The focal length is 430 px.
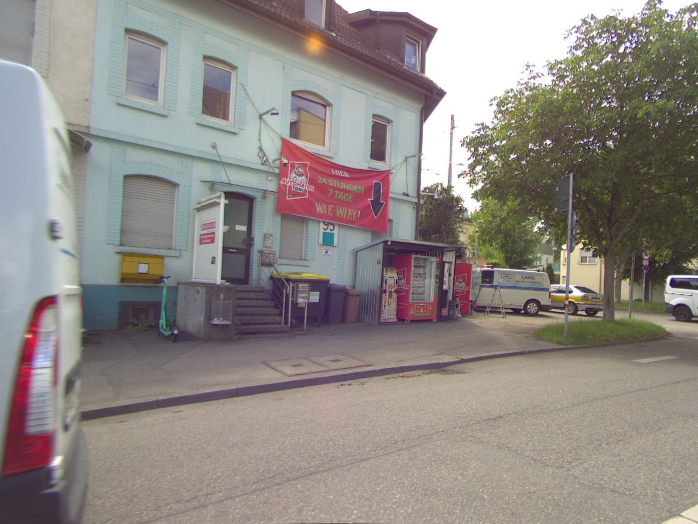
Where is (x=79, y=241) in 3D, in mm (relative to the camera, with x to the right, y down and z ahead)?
(-1063, -78, 1670)

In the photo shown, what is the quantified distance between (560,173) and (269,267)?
28.4ft

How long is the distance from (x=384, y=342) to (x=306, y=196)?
4794 millimetres

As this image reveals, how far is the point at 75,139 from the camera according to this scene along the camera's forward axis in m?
1.73

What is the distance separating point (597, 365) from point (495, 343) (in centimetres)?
217

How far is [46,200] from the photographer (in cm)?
163

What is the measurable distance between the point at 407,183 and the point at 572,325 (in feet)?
21.3

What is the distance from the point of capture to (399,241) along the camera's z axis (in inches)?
486

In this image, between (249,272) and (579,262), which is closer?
(249,272)

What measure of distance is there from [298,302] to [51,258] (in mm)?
9101

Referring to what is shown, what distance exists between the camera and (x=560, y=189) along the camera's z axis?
38.9ft

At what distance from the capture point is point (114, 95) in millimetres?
1834

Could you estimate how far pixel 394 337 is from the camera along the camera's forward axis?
9915 mm

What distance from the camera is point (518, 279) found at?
19.2 m

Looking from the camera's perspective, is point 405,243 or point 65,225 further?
point 405,243

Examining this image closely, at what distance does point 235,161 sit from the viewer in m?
10.7

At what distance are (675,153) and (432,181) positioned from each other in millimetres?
11273

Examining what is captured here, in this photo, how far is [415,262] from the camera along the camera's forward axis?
43.8 feet

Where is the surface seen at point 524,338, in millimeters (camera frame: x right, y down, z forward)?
(4425, 1858, 10945)

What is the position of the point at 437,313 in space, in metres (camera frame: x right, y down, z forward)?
(2.87, 1.61, 13.94)

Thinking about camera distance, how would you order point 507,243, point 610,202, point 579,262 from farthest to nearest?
1. point 579,262
2. point 507,243
3. point 610,202

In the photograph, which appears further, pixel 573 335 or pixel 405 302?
pixel 405 302

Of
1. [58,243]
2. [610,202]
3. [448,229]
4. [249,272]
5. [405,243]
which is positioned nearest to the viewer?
[58,243]
